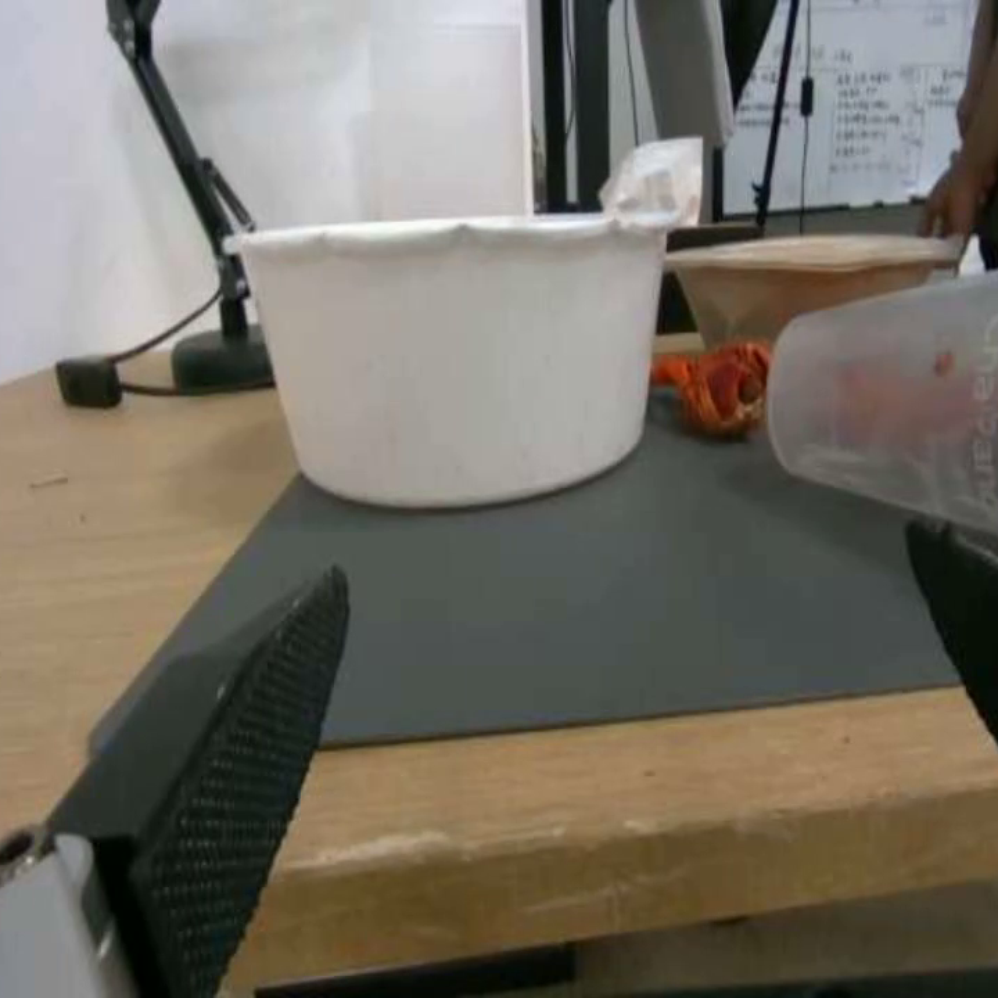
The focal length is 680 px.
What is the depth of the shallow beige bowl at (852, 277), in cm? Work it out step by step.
Physical span ≈ 17.9 cm
Edges: (687, 300), (956, 264)
Span in pixels = √((956 − 687)² + (300 − 264)²) = 271 px
Distance = focal length × physical span / span in pixels = 680 × 17.9 / 271 = 44.9 cm
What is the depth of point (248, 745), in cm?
8.7
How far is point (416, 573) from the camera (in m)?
0.253
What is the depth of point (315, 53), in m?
0.671
